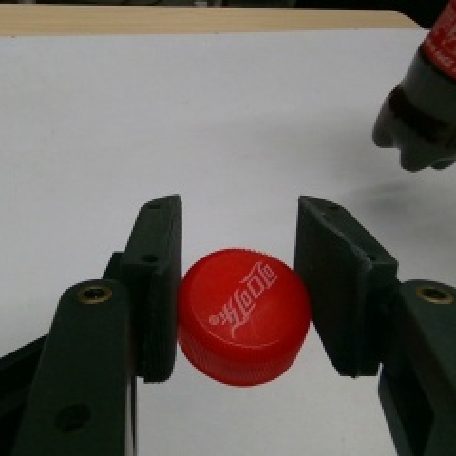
Q: For my lab report, what is the width of the red plastic cap (mm)? Leave out the unit.
A: 29
Q: Estimate the camera's range to the red plastic cap. Report lengths in mm. Leave out the unit.
A: 89
Q: What distance separates the red plastic cap seen at (244, 316) from the bottle seen at (439, 94) (mm)? Leave out the unit.
A: 225
